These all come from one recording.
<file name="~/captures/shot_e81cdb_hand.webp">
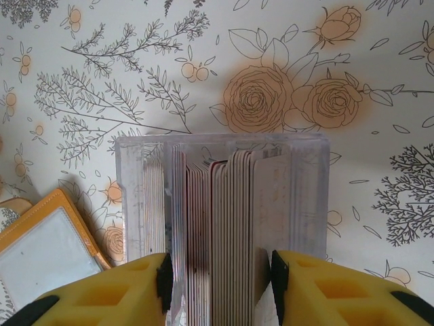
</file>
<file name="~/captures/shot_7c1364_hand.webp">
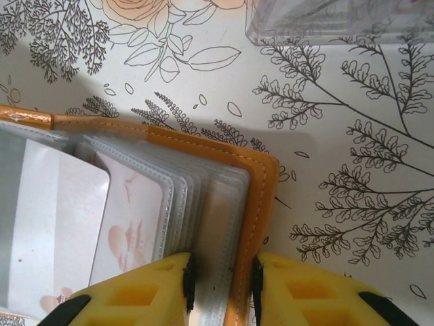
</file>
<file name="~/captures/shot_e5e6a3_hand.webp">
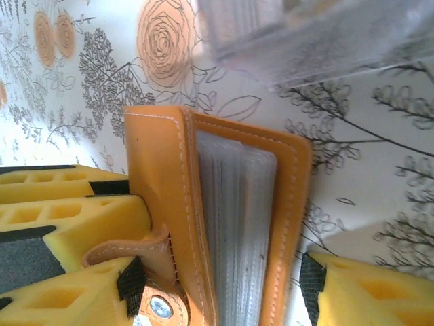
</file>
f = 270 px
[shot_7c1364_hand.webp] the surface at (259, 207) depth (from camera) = 9.1 cm
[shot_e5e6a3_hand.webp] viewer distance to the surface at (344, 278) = 6.9 cm
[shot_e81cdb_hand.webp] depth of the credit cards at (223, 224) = 9.0 cm
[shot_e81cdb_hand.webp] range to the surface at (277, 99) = 14.9 cm
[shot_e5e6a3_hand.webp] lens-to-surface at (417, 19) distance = 5.9 cm
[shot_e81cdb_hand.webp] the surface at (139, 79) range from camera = 18.0 cm
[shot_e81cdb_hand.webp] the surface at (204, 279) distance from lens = 9.7 cm
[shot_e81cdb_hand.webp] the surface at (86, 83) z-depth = 19.6 cm
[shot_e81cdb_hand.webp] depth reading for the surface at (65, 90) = 20.4 cm
